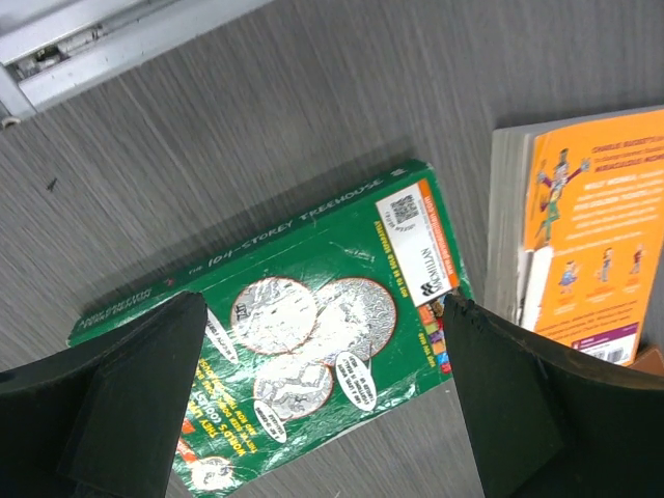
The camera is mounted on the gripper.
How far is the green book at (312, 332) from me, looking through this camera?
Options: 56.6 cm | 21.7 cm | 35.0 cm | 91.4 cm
21.7 cm
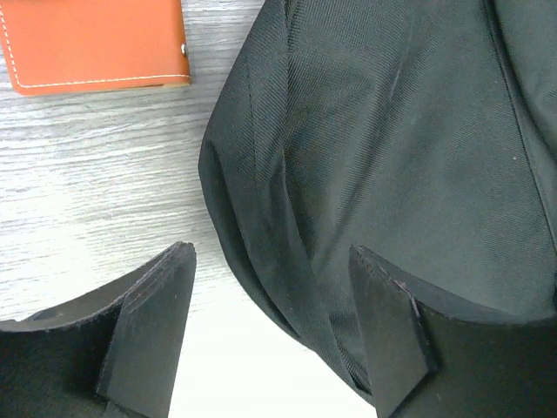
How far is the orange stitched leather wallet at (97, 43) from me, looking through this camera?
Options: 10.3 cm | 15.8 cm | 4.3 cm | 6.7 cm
15.8 cm
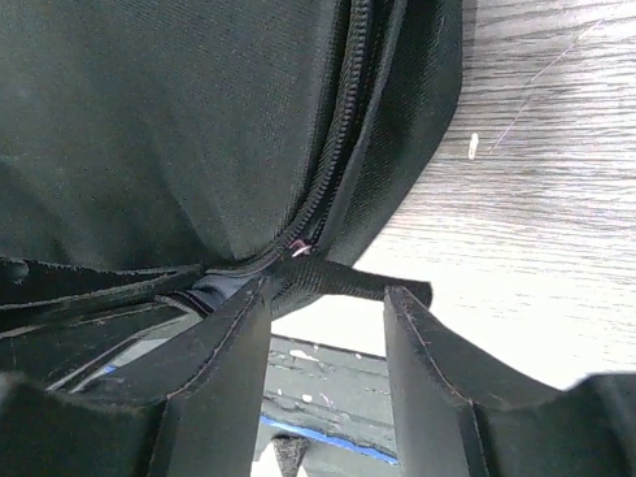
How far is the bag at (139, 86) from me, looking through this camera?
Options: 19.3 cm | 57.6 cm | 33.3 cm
19.3 cm
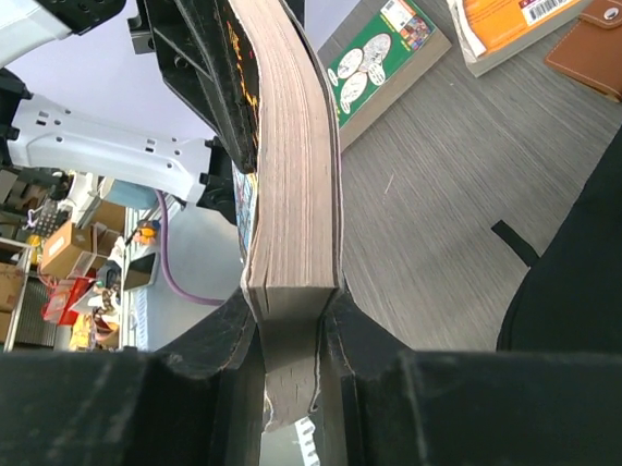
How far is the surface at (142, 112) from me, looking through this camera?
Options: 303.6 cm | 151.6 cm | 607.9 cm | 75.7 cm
75.7 cm
